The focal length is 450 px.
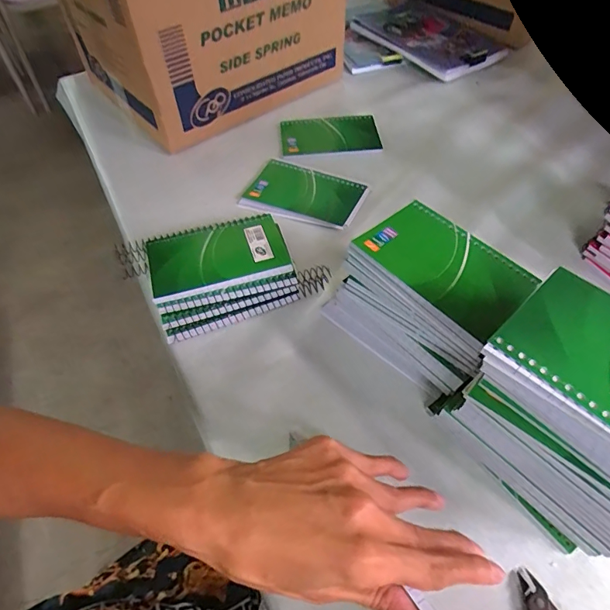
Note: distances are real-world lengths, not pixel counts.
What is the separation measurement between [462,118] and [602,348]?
0.497 meters

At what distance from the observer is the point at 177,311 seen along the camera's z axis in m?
0.408

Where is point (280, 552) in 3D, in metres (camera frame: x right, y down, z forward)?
(-0.011, 0.116, 0.213)

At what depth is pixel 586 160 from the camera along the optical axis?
55.5 centimetres

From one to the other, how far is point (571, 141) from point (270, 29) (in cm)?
41.4

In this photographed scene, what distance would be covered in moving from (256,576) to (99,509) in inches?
3.53

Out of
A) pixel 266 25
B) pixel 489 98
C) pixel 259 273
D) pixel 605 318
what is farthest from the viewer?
pixel 489 98

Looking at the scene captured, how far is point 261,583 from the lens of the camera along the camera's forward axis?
218mm

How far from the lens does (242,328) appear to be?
1.379 ft

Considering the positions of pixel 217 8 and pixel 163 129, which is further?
pixel 163 129

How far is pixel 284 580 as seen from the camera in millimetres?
214

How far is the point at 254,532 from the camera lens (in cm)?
21.7

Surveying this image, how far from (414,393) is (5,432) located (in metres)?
0.292

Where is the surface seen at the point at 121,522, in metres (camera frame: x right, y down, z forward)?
(-0.095, 0.112, 0.233)

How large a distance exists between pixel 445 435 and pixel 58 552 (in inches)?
46.42

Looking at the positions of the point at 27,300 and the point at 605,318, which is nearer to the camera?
the point at 605,318

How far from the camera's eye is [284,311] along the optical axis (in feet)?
1.429

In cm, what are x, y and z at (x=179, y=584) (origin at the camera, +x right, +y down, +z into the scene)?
(-12.8, 28.4, 46.3)

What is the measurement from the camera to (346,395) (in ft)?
1.243

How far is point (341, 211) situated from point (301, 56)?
0.868 ft

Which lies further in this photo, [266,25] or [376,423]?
[266,25]

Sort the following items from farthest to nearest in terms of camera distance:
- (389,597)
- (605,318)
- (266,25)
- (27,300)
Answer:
(27,300) → (266,25) → (605,318) → (389,597)

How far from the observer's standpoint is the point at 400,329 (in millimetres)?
365
